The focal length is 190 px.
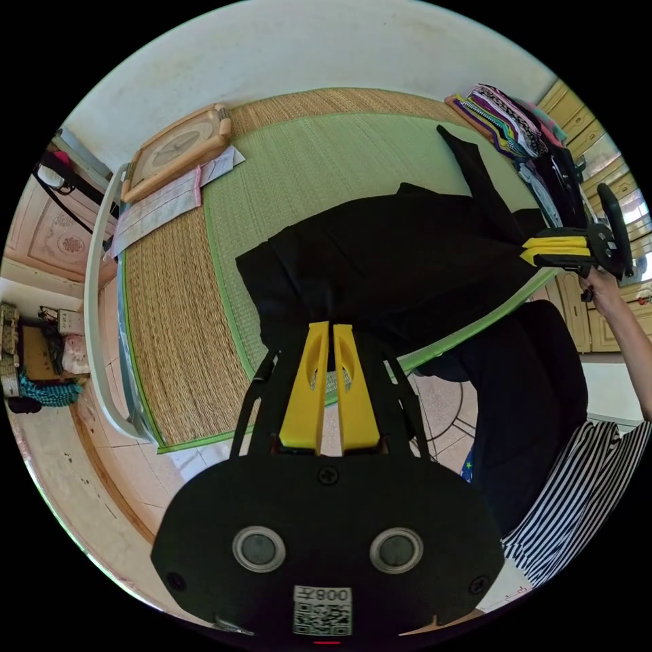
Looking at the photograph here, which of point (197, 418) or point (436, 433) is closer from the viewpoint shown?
point (197, 418)

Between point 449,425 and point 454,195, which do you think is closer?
point 454,195

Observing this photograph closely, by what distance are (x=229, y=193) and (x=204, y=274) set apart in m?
0.23

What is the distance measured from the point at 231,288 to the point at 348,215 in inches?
11.51

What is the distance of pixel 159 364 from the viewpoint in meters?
0.34

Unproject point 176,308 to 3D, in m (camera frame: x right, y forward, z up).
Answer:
(-0.347, 0.349, 0.056)

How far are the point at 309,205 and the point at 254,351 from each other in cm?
34.1

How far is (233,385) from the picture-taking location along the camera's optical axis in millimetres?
346

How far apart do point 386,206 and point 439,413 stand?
1.21 meters

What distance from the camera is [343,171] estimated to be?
38.7cm

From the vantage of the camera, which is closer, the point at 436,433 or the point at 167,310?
the point at 167,310

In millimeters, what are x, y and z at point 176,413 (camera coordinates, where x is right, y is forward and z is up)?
(-352, 331, -186)

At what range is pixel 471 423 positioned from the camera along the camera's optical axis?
1.08 metres

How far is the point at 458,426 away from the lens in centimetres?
107.1

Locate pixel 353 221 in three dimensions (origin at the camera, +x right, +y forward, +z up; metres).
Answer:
(0.051, 0.363, 0.238)

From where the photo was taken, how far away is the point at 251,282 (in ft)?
1.13

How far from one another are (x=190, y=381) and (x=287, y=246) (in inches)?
13.80

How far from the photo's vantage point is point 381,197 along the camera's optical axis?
36.6 cm

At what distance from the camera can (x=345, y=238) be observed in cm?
36.5

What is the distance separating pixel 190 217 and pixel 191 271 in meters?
0.16

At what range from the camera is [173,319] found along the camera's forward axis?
34.7cm
